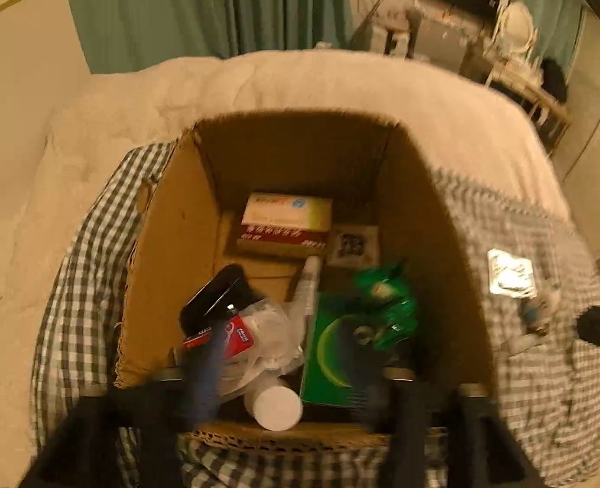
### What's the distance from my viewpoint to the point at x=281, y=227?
30.5cm.

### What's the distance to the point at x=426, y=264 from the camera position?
21.8cm.

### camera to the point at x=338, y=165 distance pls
29.8cm.

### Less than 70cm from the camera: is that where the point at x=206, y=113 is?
Yes.

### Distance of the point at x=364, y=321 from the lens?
19.2cm.

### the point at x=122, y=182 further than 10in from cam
Yes.

